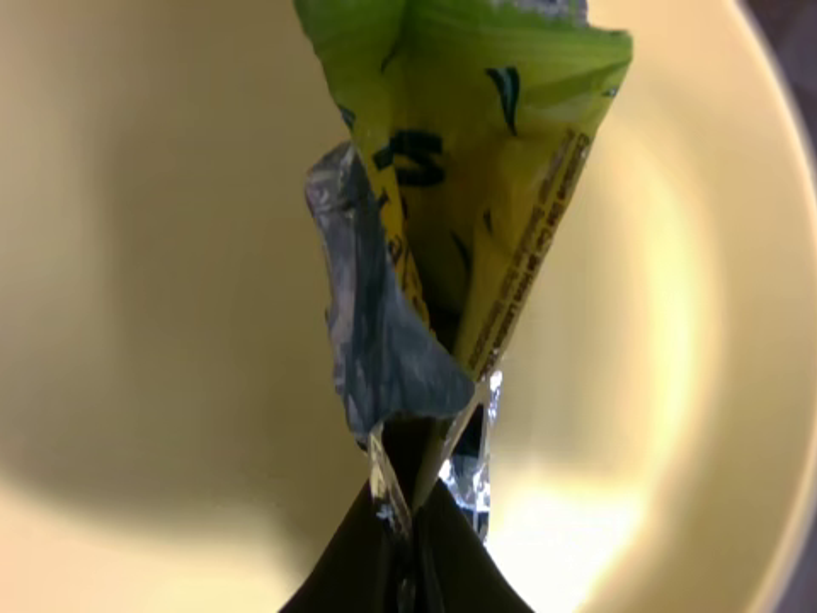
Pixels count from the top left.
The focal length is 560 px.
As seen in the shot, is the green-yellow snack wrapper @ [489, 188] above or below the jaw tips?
The green-yellow snack wrapper @ [489, 188] appears above the jaw tips in the shot.
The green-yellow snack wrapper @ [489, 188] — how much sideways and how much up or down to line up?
Shift it 1.4 cm right and 5.3 cm up.
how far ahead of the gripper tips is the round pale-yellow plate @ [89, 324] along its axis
1.7 cm more.
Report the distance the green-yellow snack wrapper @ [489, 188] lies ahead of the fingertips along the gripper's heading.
0.8 cm.
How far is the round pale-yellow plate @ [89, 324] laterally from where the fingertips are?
It's 5.5 cm left.
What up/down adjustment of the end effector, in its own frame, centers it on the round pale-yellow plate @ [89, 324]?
I'd say 2.6 cm up.
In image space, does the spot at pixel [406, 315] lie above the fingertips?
Yes.
